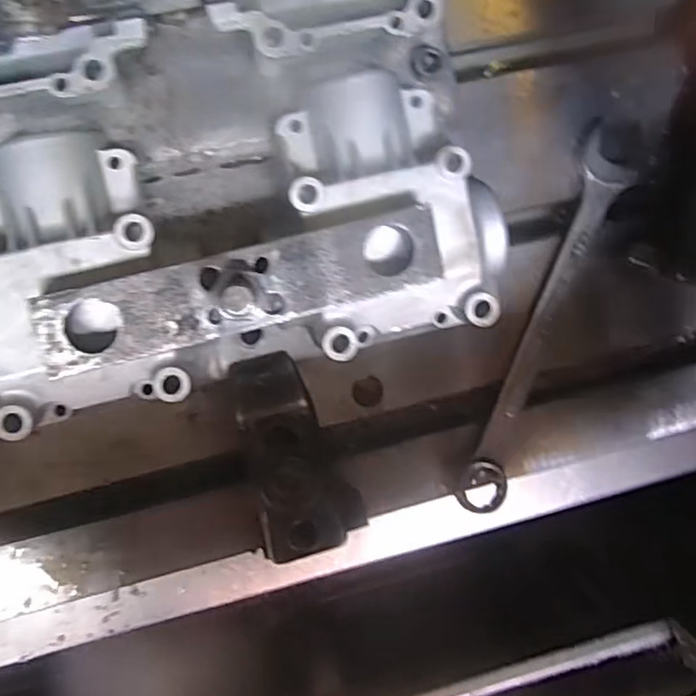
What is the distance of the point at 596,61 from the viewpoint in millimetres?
388

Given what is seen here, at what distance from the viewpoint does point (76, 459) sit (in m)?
0.374

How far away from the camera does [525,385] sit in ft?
1.363

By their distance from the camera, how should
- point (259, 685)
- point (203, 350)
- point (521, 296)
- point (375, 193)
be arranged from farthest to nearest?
point (259, 685), point (521, 296), point (203, 350), point (375, 193)

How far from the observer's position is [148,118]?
325mm

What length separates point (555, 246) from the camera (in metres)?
0.404

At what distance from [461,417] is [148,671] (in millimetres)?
496

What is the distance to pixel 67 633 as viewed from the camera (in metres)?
0.475

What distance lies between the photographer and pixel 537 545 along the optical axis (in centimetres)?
76.2

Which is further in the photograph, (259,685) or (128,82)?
(259,685)

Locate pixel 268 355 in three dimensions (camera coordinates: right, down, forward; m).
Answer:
(-0.048, 0.003, 0.363)

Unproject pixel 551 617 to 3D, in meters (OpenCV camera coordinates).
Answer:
(0.231, 0.304, 0.741)

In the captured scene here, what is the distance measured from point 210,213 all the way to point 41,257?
9.3 centimetres

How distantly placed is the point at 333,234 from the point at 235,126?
9.9 cm

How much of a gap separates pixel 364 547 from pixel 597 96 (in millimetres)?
377

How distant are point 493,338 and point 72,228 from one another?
0.878 ft

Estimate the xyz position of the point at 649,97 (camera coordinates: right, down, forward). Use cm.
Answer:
(19.8, -16.6, 40.0)

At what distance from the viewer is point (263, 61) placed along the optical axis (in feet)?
1.079

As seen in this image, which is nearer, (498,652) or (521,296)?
(521,296)

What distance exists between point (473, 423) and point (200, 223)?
0.221m

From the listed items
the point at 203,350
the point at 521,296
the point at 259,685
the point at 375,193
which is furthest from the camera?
the point at 259,685

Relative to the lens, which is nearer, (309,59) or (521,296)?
(309,59)

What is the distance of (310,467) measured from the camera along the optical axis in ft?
1.250
